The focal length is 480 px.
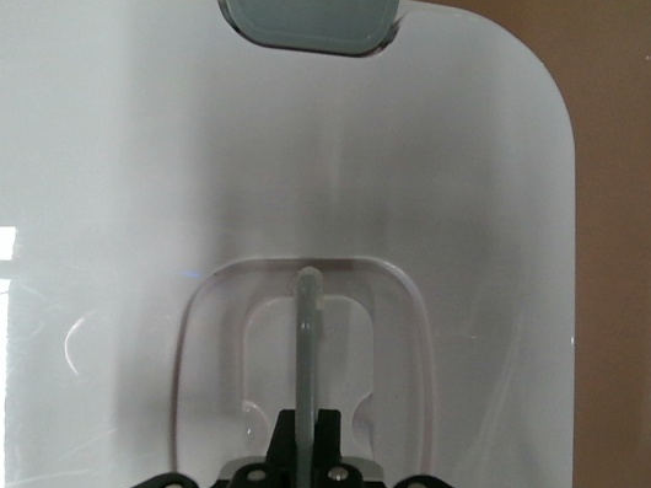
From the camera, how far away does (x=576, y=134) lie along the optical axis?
37.5 cm

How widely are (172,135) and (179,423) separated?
110mm

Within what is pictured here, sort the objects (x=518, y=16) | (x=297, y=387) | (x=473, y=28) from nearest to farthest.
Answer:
(x=297, y=387)
(x=473, y=28)
(x=518, y=16)

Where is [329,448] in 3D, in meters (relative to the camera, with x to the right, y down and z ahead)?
(0.001, 0.058, 0.132)

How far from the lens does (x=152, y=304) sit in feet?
0.601

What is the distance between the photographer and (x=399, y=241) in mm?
200

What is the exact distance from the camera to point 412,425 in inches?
7.82

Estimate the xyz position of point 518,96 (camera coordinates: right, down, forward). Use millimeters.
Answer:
(78, -59, 191)

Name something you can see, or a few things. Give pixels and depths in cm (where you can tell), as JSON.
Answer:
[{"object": "grey clip", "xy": [306, 10], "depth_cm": 17.9}, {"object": "clear upright handle", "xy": [306, 339]}, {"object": "white lid", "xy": [89, 205], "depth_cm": 17.6}]

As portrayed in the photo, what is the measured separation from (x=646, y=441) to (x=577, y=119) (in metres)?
0.279

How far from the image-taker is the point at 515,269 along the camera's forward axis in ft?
0.649

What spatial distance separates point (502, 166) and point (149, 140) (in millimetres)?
140

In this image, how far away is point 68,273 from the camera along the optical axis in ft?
0.572

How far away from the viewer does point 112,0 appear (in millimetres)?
169

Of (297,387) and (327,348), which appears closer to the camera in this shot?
(297,387)

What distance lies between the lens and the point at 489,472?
0.197 m

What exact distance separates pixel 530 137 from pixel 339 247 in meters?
0.090

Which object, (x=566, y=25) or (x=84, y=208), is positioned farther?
(x=566, y=25)
